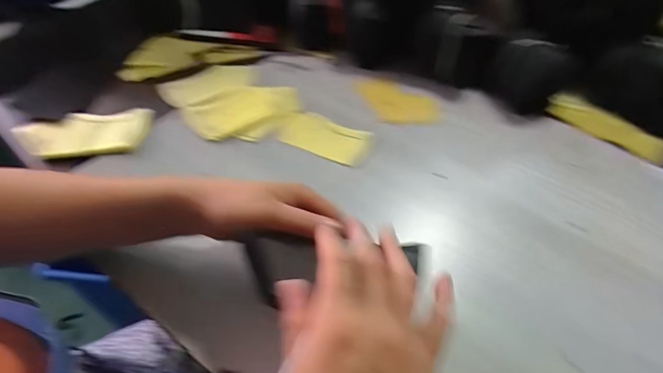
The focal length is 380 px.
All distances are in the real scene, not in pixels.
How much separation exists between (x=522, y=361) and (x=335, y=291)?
24.0 centimetres

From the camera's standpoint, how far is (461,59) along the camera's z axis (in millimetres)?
599

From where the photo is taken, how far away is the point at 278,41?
0.642 meters

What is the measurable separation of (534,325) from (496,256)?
0.250 ft

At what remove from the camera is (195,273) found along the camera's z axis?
37.3 cm

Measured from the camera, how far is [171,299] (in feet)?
1.163

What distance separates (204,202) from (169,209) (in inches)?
1.25

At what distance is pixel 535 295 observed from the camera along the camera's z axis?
1.289ft

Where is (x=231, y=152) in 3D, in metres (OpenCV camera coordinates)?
(-0.129, -0.043, 0.491)

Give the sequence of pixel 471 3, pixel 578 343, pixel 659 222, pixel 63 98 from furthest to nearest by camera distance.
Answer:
pixel 471 3 → pixel 63 98 → pixel 659 222 → pixel 578 343

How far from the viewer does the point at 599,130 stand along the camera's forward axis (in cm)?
58.2

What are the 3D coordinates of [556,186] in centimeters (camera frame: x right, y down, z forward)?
(29.1, 0.0, 49.2)

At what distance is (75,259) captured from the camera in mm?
355

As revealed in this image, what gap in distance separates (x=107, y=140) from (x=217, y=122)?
0.132 meters

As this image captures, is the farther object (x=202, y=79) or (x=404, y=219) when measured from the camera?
(x=202, y=79)

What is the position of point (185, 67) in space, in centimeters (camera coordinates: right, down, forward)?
(-22.9, -18.6, 59.7)

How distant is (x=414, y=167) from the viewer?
492 millimetres

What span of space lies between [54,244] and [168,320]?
0.381 feet

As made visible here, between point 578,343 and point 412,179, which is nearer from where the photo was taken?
point 578,343

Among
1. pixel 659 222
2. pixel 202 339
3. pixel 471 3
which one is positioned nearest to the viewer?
pixel 202 339

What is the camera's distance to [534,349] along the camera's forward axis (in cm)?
35.6

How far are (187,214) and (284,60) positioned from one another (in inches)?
15.14

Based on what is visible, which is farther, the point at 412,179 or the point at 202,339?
the point at 412,179
